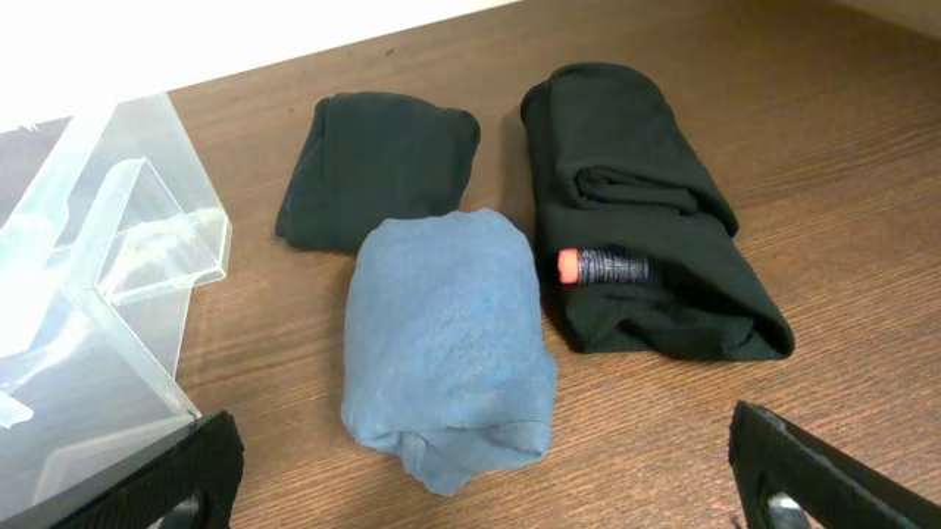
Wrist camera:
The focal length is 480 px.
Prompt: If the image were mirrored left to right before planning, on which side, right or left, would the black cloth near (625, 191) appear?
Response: Left

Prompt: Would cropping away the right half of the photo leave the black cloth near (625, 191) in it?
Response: No

